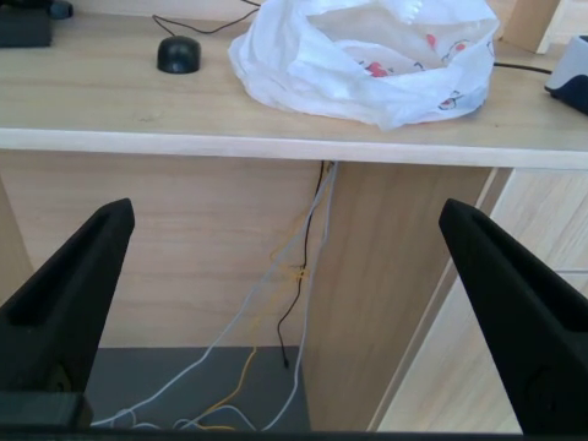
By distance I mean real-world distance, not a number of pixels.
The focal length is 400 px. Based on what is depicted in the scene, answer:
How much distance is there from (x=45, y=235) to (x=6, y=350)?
1052 mm

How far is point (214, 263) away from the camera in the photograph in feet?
3.530

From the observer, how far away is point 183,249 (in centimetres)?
103.3

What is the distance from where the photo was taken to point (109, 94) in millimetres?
405

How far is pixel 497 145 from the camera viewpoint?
398 mm

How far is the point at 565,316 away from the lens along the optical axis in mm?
95

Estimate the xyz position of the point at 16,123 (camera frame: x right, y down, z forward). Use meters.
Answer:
(-0.236, -0.083, 0.327)

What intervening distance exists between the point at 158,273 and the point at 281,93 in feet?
2.684

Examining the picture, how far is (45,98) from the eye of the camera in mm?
380

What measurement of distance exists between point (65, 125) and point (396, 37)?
0.440m

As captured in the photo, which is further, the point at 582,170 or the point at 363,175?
the point at 363,175

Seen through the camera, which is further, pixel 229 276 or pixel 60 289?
pixel 229 276

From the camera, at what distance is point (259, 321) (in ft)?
4.012

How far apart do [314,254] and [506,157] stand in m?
0.692

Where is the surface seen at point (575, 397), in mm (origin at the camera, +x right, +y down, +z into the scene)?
(53, 34, 80)

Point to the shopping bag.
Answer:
[371, 61]

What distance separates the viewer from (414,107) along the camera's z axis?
0.340 m

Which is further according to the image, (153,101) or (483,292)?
(153,101)

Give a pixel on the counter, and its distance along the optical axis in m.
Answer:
(114, 110), 0.372 m
